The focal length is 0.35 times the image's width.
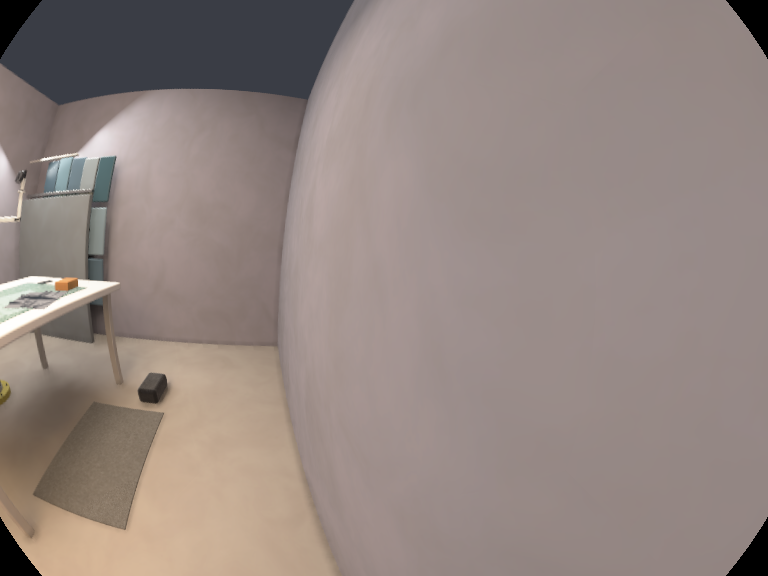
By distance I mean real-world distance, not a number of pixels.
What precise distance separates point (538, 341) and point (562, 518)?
127mm

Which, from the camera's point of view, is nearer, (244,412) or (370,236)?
(370,236)

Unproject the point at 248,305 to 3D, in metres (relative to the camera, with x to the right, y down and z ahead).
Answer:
(-1.354, 0.175, 2.458)

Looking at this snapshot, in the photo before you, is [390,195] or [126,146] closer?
[390,195]

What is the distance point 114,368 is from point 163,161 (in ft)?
6.36

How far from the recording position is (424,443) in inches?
9.92

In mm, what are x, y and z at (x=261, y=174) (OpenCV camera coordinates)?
(-1194, -1106, 2282)

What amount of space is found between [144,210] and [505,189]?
3.01m

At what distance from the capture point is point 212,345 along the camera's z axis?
231.8 centimetres

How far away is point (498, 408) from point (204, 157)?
2.92 m

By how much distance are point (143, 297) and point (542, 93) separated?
10.250ft

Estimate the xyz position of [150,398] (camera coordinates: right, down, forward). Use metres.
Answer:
(-1.516, 0.718, 1.178)

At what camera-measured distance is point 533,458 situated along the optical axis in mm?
137

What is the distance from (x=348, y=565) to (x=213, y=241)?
8.618 feet

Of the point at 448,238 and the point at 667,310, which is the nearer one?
the point at 667,310

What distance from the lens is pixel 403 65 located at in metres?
0.34

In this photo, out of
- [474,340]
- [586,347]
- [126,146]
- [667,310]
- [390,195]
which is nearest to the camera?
[667,310]

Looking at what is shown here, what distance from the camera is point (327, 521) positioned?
68.3cm

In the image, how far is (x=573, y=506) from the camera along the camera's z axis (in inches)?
3.85

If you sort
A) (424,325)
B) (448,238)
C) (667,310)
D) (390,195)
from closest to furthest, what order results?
(667,310) < (448,238) < (424,325) < (390,195)

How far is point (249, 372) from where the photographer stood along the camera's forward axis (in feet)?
6.52

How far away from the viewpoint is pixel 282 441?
50.57 inches

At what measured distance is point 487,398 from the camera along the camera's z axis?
18.5cm
